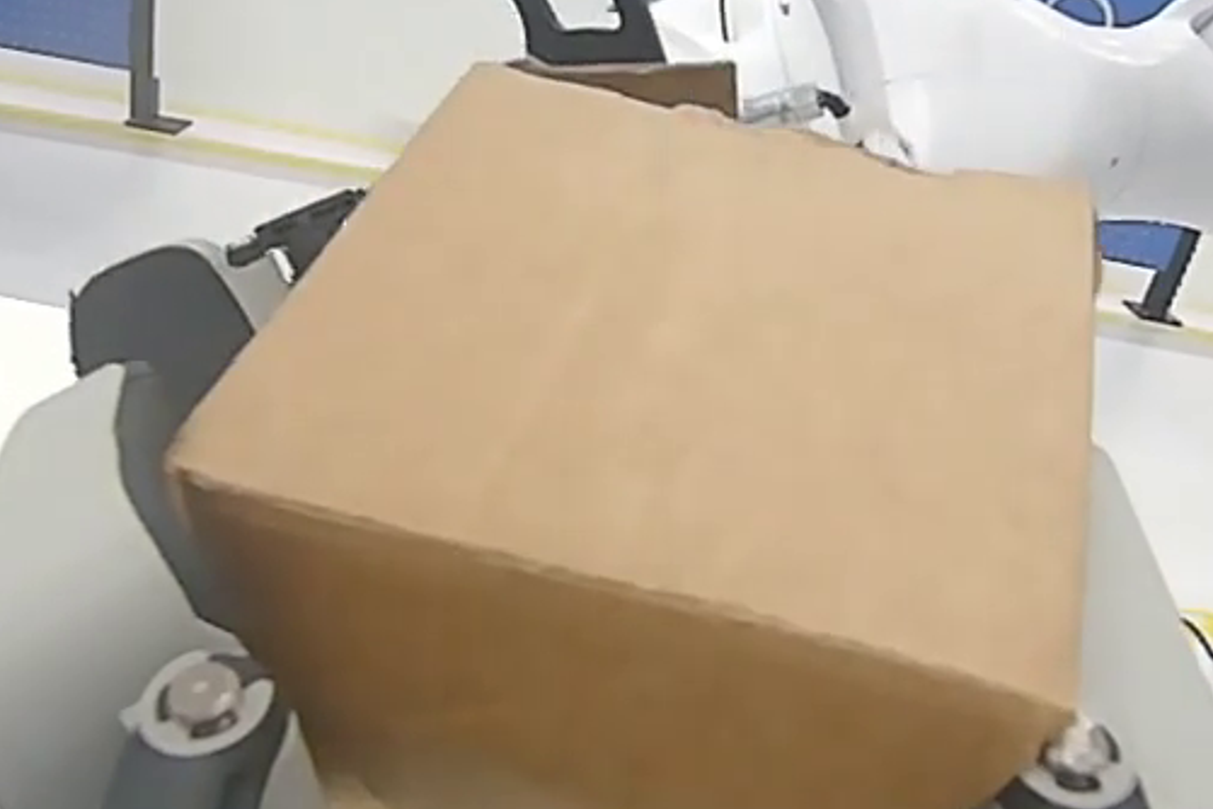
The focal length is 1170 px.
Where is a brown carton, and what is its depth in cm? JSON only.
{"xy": [645, 505], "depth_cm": 9.2}
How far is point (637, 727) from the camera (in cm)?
9.9
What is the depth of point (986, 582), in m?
0.091
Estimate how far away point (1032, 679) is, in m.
0.086
